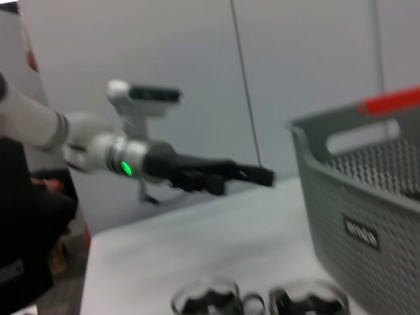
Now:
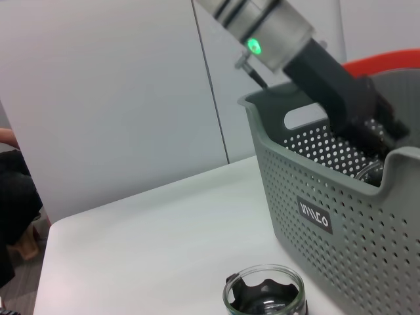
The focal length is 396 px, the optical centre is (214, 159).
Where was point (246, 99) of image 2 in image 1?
[294, 124]
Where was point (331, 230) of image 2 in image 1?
[379, 248]
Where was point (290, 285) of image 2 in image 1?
[335, 301]
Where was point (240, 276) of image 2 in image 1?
[283, 288]
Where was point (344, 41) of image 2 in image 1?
[381, 72]
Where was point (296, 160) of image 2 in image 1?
[345, 180]
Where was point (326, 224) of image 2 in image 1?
[373, 242]
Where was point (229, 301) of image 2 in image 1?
[275, 312]
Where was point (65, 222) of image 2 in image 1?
[109, 234]
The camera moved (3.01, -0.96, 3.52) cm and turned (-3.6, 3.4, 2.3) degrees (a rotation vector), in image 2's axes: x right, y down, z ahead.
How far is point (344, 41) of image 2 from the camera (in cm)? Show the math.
Match in image 1: (381, 72)
Lens distortion: small
Corrected for the turn = (381, 72) rotated by (3.6, -3.4, -2.3) degrees = (352, 42)
Shift in x = 352 - 344 = 8 px, too small to triangulate
Depth: about 86.3 cm
